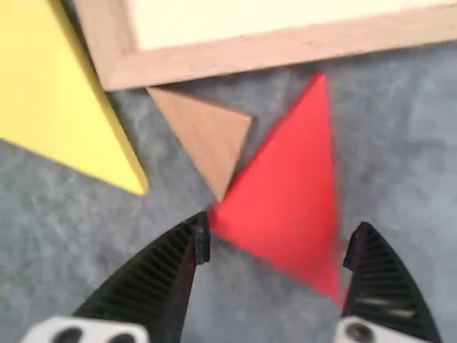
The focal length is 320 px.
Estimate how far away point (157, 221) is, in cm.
13.1
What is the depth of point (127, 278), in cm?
8.9
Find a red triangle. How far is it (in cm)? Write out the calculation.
Position in the image: (293, 186)
Edges: (222, 201), (335, 189)
Size in pixels = √((335 − 222)² + (201 − 189)²) = 114 px
True size ≈ 4.3 cm
Depth = focal length × true size / size in pixels = 320 × 4.3 / 114 = 12.1 cm
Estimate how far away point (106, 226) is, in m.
0.130
